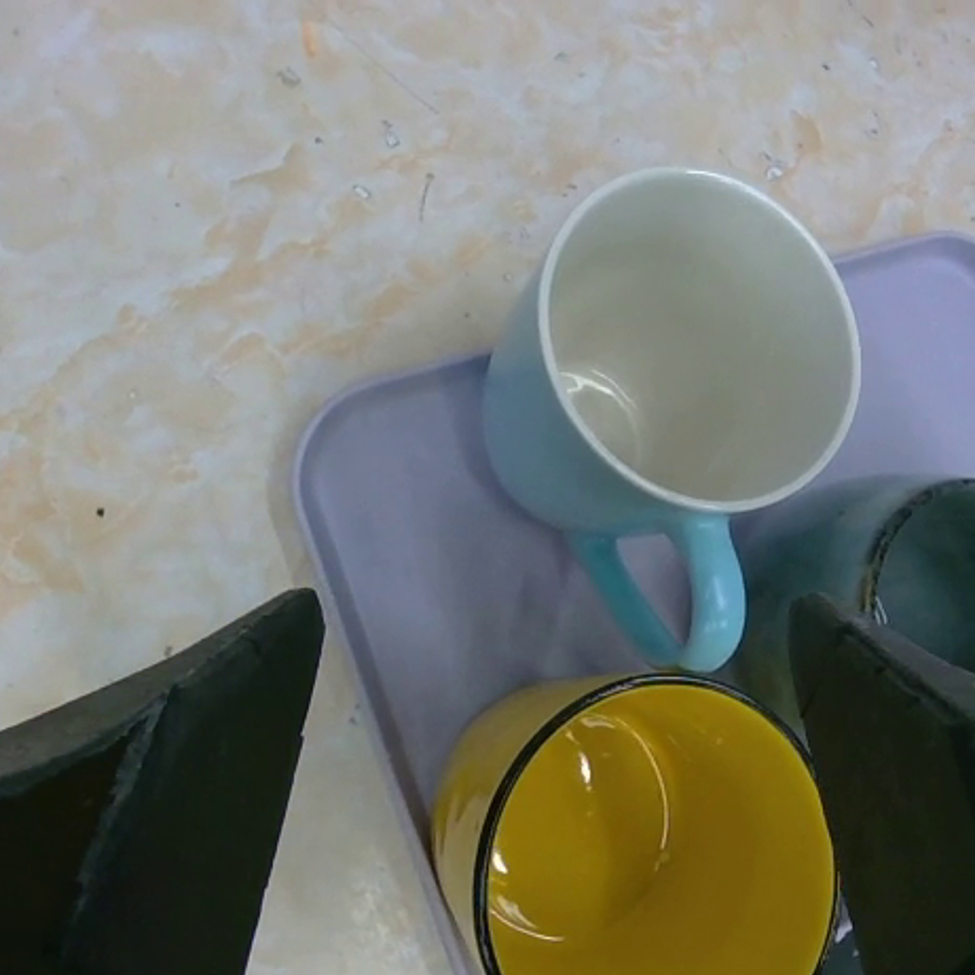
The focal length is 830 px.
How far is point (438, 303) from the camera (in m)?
0.283
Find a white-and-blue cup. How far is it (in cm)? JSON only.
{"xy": [677, 360], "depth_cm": 25.5}
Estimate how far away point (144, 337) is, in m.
0.253
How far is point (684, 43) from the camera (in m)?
0.334
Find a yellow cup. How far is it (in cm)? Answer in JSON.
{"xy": [646, 866], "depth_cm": 25.3}
